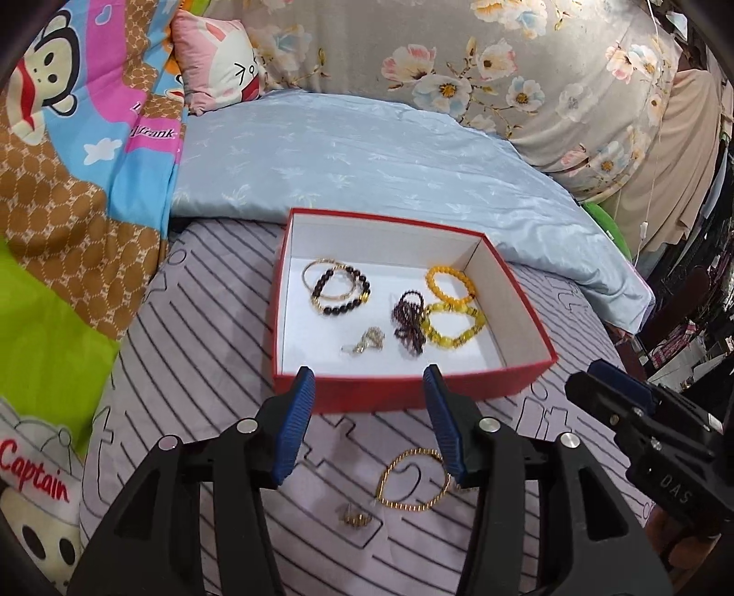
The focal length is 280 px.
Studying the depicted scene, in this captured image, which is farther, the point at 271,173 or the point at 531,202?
the point at 531,202

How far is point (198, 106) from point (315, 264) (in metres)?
0.637

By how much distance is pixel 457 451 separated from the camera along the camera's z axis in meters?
0.070

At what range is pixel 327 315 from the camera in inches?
10.33

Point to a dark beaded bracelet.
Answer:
(341, 293)

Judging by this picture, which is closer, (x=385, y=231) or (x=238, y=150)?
(x=385, y=231)

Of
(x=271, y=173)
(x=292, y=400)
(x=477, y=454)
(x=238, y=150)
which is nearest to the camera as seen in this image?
(x=477, y=454)

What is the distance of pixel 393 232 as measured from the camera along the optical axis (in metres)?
0.300

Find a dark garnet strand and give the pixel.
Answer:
[408, 321]

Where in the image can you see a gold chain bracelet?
(413, 481)

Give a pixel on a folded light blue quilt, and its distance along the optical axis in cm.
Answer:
(367, 156), 48.0 cm

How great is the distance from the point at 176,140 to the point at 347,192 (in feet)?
0.999

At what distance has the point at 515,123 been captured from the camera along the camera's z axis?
2.891 ft

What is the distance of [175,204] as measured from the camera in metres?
0.280

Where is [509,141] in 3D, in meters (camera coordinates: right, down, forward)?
(0.599, -0.657, 0.945)

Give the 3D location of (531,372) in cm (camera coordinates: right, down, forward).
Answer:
(13.6, 6.2, 20.0)

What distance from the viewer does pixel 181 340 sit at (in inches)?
7.97

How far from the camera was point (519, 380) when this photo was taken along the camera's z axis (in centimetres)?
21.0

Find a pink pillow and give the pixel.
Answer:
(215,59)

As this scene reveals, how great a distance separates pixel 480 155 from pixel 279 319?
2.761ft

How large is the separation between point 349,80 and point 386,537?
114.6 cm

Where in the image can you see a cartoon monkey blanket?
(69, 137)

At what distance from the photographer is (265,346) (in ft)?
0.732
